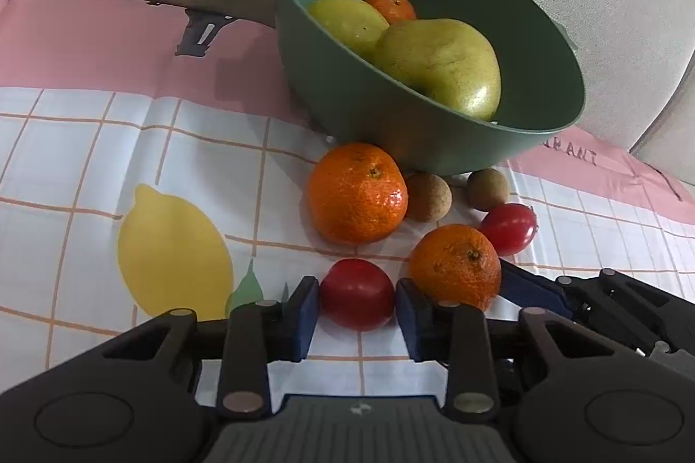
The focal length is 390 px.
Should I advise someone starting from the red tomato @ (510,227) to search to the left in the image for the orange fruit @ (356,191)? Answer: yes
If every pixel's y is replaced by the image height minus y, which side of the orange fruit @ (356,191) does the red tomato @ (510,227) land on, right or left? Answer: right
